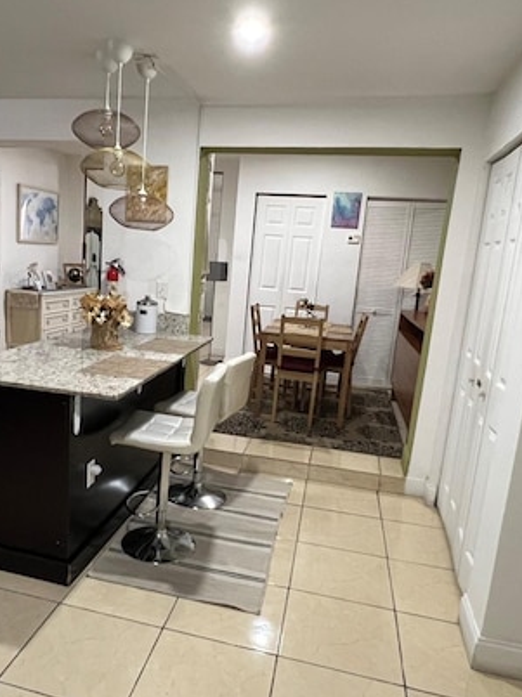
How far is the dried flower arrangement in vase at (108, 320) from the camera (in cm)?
301.2
